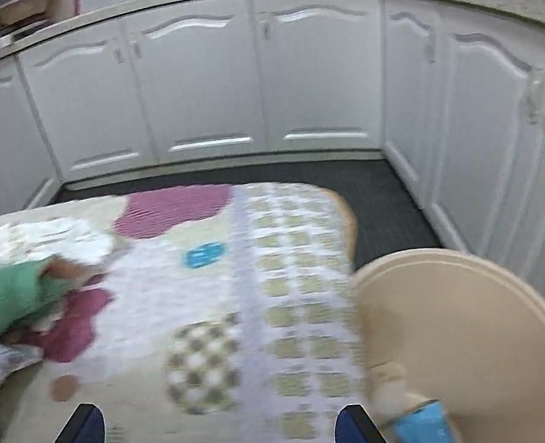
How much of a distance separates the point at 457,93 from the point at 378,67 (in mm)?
582

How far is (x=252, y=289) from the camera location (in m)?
0.258

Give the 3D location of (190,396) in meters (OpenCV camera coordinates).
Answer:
(-0.046, 0.099, 0.194)

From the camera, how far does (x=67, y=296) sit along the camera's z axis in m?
0.269

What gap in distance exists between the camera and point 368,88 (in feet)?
4.742

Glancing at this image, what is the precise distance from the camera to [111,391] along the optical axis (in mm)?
198

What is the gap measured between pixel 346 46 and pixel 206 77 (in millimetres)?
548

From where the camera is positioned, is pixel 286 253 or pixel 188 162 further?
pixel 188 162

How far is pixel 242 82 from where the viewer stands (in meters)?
1.406

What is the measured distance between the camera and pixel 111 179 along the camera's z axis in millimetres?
1573

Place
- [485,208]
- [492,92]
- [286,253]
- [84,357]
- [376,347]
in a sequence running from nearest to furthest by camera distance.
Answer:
[84,357]
[286,253]
[376,347]
[492,92]
[485,208]

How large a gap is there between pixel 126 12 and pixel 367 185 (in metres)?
1.105

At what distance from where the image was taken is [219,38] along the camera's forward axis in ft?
4.260

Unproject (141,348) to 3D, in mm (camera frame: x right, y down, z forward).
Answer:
(-85, 81, 224)

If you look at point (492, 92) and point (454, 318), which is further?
point (492, 92)

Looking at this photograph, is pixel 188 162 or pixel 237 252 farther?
pixel 188 162

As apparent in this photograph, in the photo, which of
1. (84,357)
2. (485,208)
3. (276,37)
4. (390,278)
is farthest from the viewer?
(276,37)

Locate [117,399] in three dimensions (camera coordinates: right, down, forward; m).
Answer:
(-0.092, 0.104, 0.193)

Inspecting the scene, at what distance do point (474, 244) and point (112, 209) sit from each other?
860 millimetres

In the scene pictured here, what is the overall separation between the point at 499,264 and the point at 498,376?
0.458 metres

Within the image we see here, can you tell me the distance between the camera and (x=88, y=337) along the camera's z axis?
0.766 ft

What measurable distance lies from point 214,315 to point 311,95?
4.454ft

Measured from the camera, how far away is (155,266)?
0.288 meters
